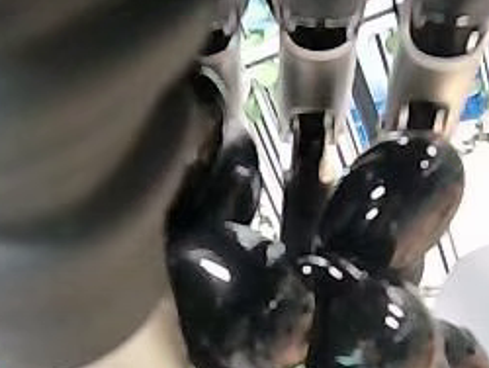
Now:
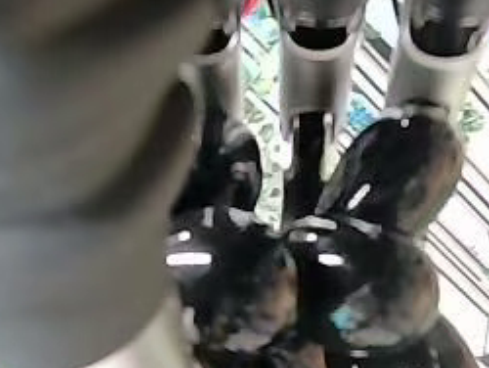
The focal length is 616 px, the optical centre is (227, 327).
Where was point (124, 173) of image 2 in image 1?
on the gripper
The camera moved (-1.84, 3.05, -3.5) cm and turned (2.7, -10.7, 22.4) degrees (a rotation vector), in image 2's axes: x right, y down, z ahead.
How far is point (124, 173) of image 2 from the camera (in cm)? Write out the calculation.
Same point in image 1: it moves with the camera, so can't triangulate
Estimated depth ≈ 6.0 cm
